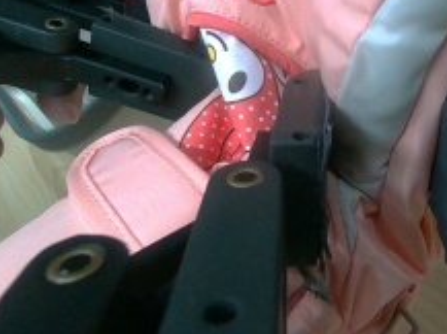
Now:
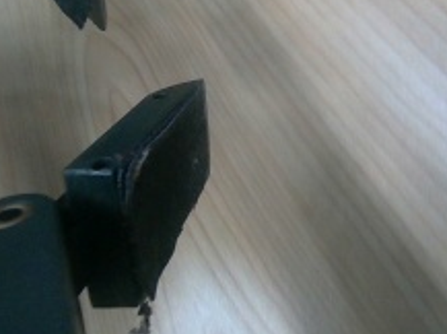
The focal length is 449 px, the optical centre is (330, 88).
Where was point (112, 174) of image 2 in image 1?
on the gripper
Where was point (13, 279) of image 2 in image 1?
on the gripper
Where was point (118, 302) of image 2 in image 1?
on the gripper
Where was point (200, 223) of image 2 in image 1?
out of view
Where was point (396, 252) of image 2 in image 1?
out of view
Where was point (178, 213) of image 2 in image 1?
on the gripper
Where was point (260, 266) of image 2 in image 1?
out of view
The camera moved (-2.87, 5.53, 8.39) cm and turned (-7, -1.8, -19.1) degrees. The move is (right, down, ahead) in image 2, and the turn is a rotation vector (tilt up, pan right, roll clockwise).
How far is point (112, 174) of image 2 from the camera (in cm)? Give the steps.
In image 1: it moves with the camera, so can't triangulate
Depth by eye ≈ 6.0 cm
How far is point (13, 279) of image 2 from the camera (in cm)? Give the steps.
In image 1: it moves with the camera, so can't triangulate
Depth by eye ≈ 5.0 cm
